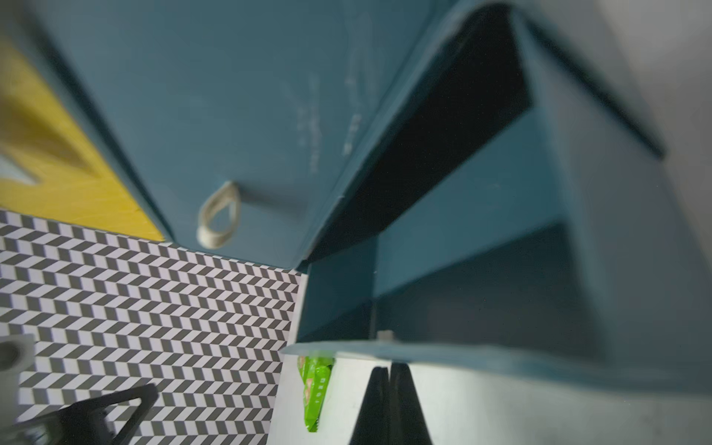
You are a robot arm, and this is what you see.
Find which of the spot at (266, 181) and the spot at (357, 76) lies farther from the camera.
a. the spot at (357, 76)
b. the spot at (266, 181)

b. the spot at (266, 181)

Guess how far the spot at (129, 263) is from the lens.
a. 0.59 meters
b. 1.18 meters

a. 0.59 meters

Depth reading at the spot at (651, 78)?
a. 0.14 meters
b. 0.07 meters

b. 0.07 meters

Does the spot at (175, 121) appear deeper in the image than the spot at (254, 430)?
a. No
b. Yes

a. No

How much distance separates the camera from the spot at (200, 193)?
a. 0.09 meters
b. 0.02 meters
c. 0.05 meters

a. 0.09 meters

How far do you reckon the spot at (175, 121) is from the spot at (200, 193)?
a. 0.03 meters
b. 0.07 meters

a. 0.03 meters

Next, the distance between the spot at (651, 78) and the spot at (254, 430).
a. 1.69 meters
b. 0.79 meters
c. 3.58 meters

b. 0.79 meters

